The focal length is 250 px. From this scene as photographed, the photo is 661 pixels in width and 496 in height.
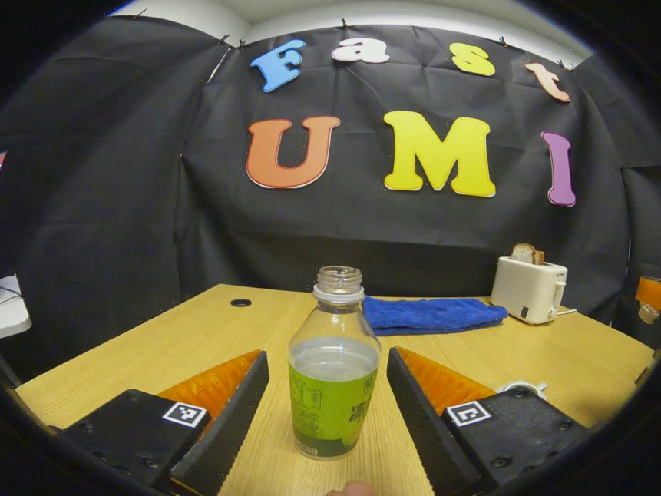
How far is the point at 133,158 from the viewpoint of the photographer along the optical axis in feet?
1.617

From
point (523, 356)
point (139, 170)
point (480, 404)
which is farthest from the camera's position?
point (139, 170)

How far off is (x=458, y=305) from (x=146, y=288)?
84.6 centimetres

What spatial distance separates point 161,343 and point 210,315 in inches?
6.02

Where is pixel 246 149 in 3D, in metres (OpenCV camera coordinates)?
(-0.263, -0.353, 0.682)

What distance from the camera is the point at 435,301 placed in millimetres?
512

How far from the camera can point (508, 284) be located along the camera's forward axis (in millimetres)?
515

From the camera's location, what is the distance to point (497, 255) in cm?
60.3

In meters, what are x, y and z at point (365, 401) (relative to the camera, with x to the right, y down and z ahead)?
(0.022, 0.108, 0.124)

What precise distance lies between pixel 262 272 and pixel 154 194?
0.435m

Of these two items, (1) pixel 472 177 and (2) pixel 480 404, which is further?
(1) pixel 472 177

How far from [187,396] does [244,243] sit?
64.4 centimetres

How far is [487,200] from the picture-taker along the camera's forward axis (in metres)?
0.589

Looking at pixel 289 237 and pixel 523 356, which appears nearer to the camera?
pixel 523 356

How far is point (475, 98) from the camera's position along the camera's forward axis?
0.562 meters

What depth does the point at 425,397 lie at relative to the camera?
88mm

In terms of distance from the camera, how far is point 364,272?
2.142 ft

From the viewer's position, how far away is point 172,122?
591 millimetres

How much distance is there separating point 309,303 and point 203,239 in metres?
0.413

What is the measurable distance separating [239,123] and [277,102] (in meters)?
0.149

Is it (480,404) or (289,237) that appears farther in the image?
(289,237)

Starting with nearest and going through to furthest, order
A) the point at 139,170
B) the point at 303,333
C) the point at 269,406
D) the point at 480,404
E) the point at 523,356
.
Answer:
the point at 480,404
the point at 303,333
the point at 269,406
the point at 523,356
the point at 139,170

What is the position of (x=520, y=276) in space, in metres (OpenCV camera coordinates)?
(0.472, 0.074, 0.474)
